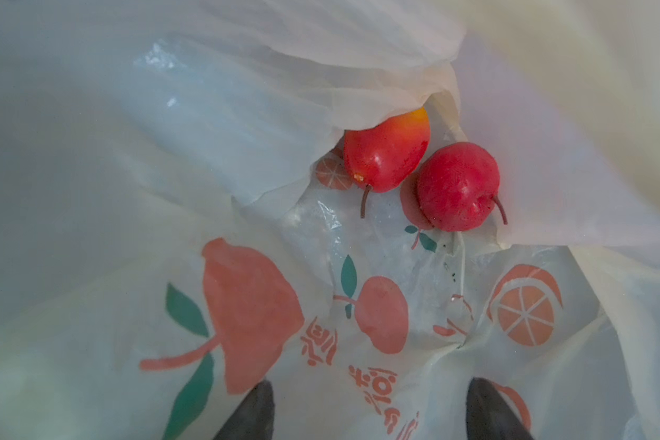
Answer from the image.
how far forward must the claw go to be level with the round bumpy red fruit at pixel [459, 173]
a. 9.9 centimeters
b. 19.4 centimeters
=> b
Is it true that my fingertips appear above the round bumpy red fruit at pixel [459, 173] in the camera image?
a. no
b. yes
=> a
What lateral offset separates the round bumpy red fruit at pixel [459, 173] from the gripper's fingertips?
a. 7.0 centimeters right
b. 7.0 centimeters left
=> a
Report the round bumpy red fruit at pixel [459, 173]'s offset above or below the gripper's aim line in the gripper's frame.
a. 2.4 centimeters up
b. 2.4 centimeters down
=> b
